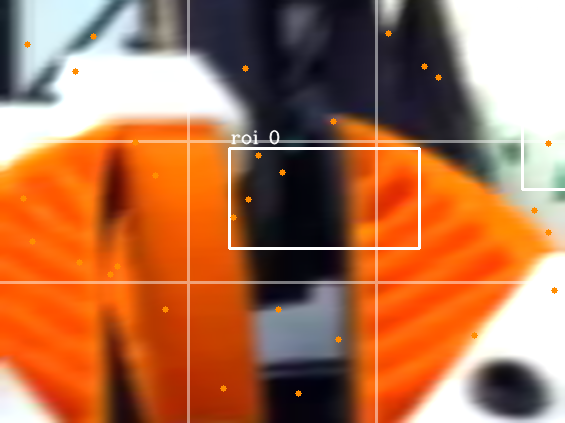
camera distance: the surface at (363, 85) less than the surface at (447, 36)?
no
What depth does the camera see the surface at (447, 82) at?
roughly 46.9cm
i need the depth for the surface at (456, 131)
roughly 45.5cm
